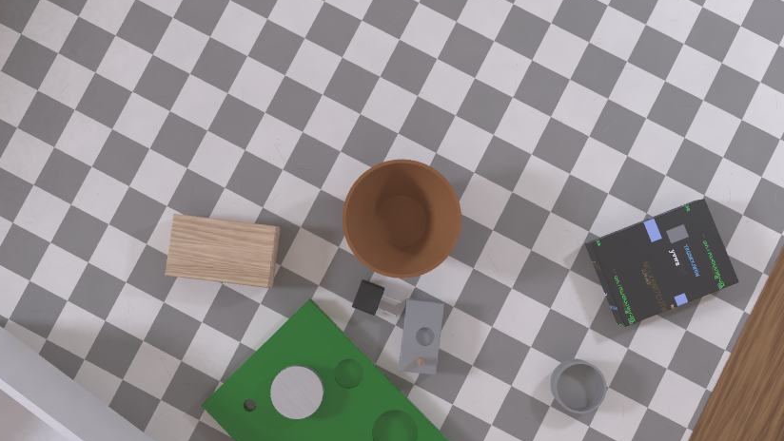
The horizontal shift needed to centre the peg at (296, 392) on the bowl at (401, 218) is 0.177 m.
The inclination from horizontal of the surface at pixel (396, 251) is 61°.
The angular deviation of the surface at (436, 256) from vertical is 28°.
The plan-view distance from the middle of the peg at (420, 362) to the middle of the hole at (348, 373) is 0.065 m.
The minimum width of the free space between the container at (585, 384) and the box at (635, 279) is 0.043 m.
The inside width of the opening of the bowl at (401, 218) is 0.095 m.
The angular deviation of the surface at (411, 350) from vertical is 90°.
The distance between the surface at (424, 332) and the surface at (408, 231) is 0.092 m.
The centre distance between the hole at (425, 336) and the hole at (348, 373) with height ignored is 0.076 m.
